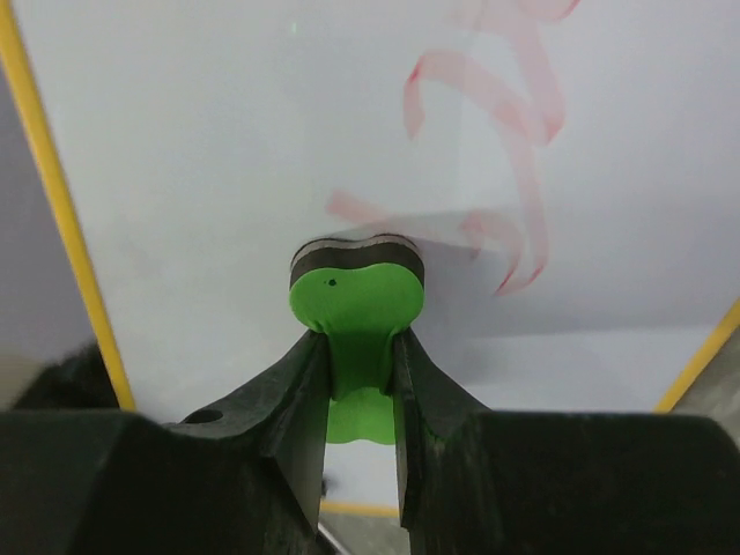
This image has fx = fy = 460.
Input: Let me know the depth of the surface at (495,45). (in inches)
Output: The depth is 4.2in.
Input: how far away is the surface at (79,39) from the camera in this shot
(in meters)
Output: 0.110m, roughly.
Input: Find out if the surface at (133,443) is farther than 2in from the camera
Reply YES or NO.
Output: NO
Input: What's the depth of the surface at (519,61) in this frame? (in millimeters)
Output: 108mm, roughly.
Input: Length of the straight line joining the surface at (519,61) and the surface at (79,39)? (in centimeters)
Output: I'd say 10.7cm.
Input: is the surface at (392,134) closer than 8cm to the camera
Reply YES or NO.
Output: NO
